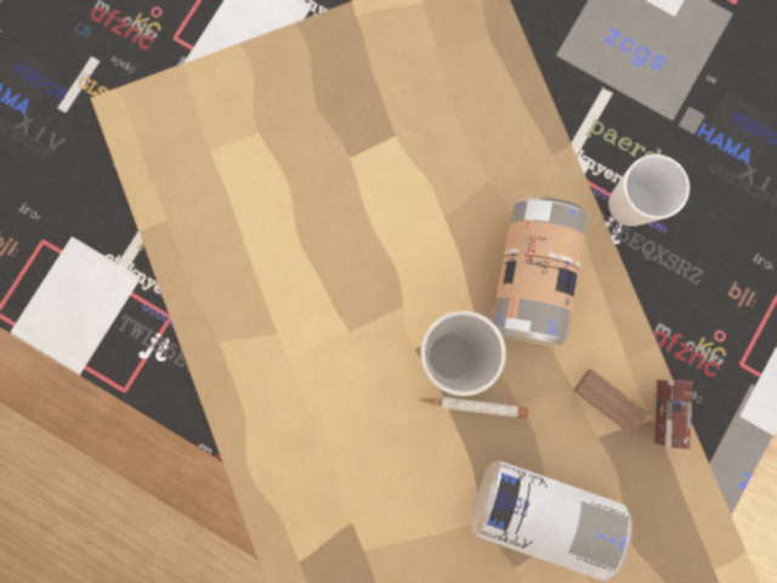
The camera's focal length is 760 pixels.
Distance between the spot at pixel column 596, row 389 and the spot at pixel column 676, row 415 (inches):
2.8 inches
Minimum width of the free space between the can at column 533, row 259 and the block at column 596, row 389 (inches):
1.6 inches
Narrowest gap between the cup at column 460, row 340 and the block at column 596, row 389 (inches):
3.6 inches
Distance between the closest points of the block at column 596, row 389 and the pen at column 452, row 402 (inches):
1.8 inches
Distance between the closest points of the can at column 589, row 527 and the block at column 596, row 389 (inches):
2.5 inches
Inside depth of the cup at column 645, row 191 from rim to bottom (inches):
2.5 inches
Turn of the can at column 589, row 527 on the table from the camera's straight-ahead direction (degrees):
75°
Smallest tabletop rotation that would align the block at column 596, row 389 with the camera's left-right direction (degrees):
38°
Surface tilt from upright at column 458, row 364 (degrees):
90°
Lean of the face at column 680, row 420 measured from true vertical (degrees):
90°
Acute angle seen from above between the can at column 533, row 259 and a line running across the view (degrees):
79°
